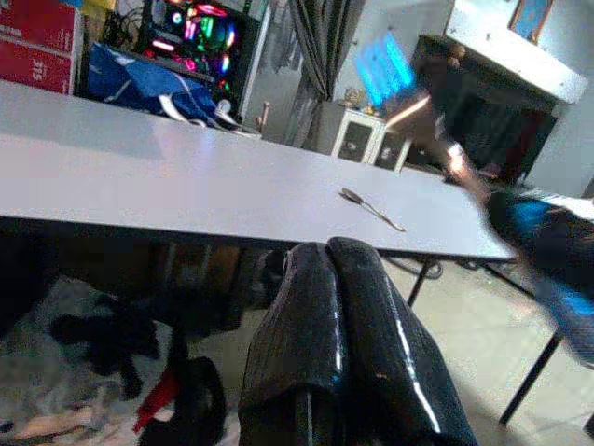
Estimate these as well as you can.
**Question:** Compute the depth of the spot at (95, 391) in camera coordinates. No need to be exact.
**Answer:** Approx. 0.66 m

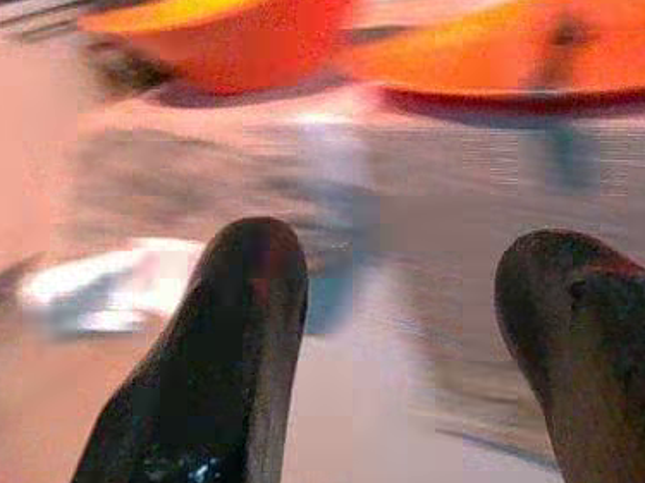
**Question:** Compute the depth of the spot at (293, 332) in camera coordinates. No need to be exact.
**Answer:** Approx. 0.09 m

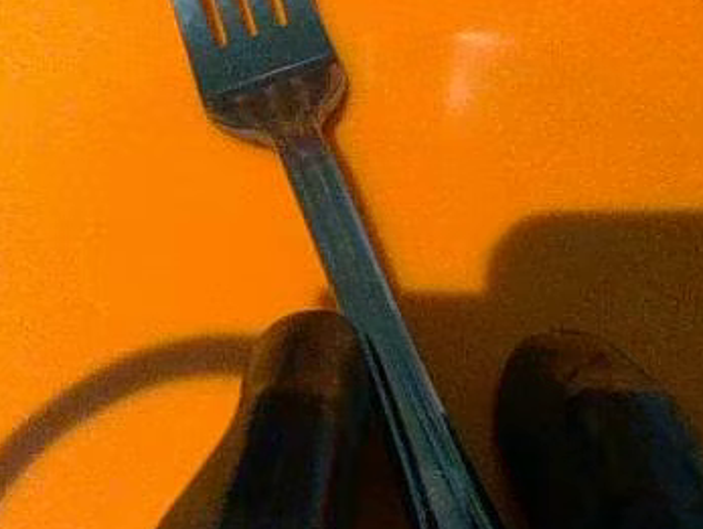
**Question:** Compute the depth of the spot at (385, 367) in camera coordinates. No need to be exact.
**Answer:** Approx. 0.10 m

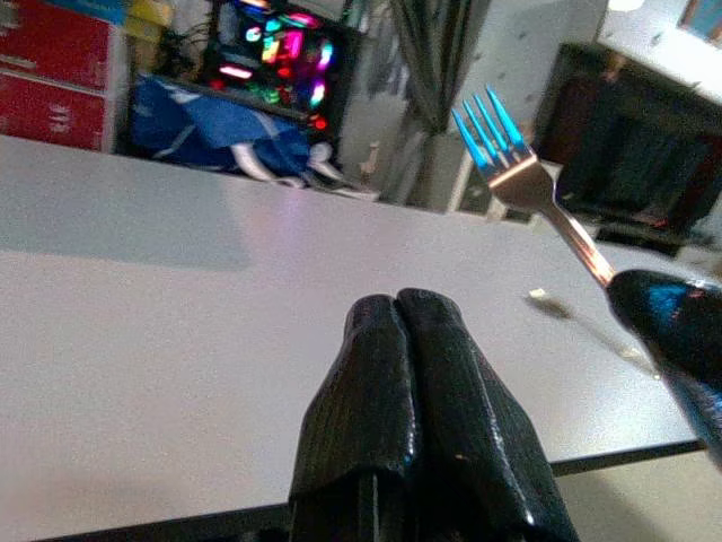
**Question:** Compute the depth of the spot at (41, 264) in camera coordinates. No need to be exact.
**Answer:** Approx. 0.35 m

